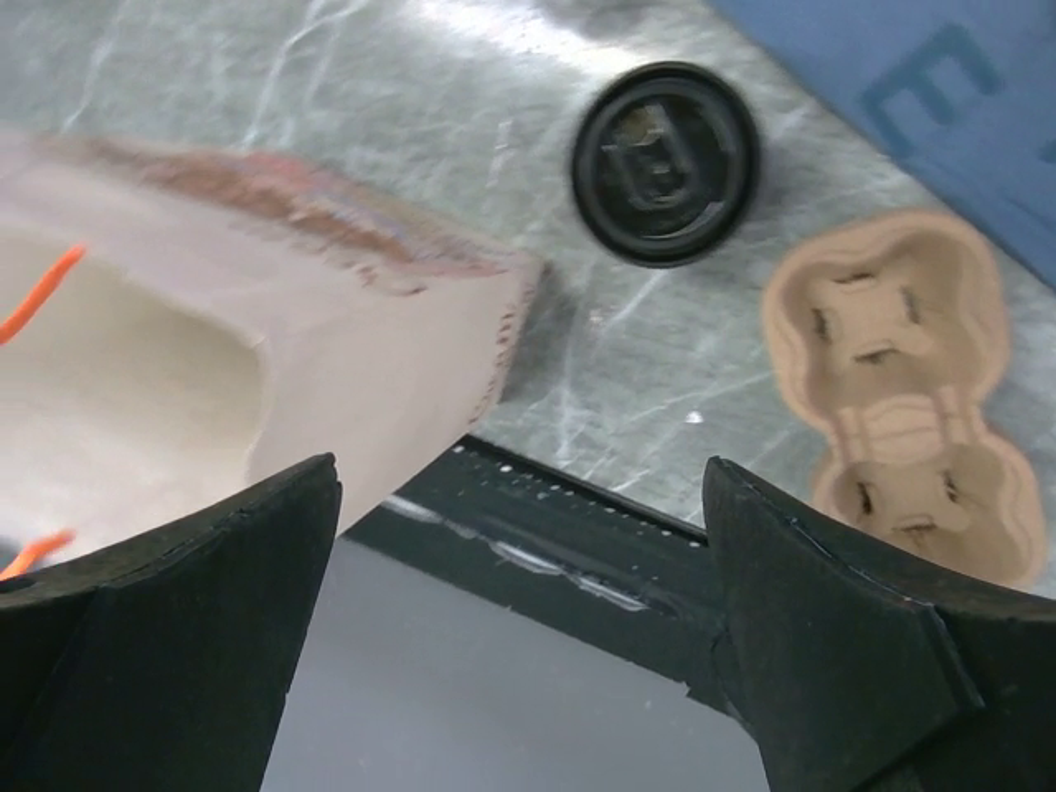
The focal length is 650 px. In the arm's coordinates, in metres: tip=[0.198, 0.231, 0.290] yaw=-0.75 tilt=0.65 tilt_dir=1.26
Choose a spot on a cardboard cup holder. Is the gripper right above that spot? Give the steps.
Cardboard cup holder: at (885, 322)
Going straight down, the gripper lands at: (675, 300)
Error right in the image ~ 0.116 m
Error up in the image ~ -0.003 m
Image right, in the arm's axes = (cos(yaw), sin(yaw)) = (cos(-0.75), sin(-0.75)) = (0.732, -0.682)
Image up, in the arm's axes = (-sin(yaw), cos(yaw)) = (0.682, 0.732)
Move = error right * image right + error up * image up = 0.116 * (0.732, -0.682) + (-0.003) * (0.682, 0.732) = (0.083, -0.081) m
Target = tip + move = (0.198, 0.231) + (0.083, -0.081) = (0.281, 0.150) m
Length of the move = sqrt(0.083**2 + (-0.081)**2) = 0.116 m
Lined up (within 0.02 m)? 0.116 >= 0.02, so no
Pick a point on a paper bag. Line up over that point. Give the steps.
Paper bag: at (365, 347)
Going straight down, the gripper lands at: (675, 300)
Error right in the image ~ -0.090 m
Error up in the image ~ 0.007 m (measured in the arm's xy plane; from this camera angle, the point appears below the landing spot)
Image right, in the arm's axes = (cos(yaw), sin(yaw)) = (cos(-0.75), sin(-0.75)) = (0.732, -0.682)
Image up, in the arm's axes = (-sin(yaw), cos(yaw)) = (0.682, 0.732)
Move = error right * image right + error up * image up = -0.090 * (0.732, -0.682) + 0.007 * (0.682, 0.732) = (-0.061, 0.067) m
Target = tip + move = (0.198, 0.231) + (-0.061, 0.067) = (0.137, 0.298) m
Length of the move = sqrt((-0.061)**2 + 0.067**2) = 0.091 m
Lined up already (within 0.02 m)? 0.091 >= 0.02, so no
